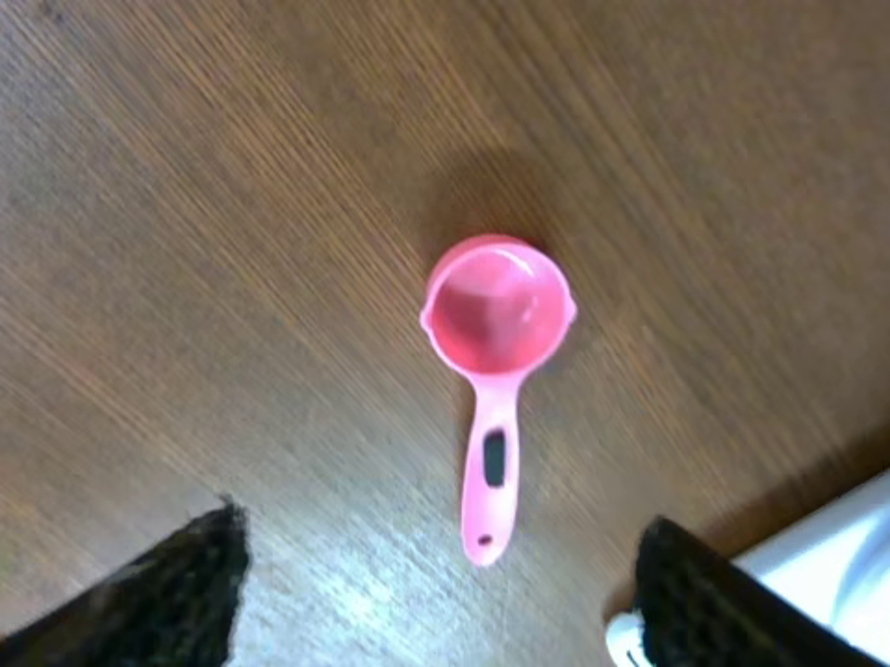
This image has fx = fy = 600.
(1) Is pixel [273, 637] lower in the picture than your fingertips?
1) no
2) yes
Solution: 2) yes
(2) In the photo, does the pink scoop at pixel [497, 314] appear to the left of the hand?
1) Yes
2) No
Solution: 2) No
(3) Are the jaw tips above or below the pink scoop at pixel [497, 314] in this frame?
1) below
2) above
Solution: 1) below
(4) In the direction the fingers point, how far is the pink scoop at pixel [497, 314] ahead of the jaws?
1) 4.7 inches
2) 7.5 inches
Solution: 1) 4.7 inches
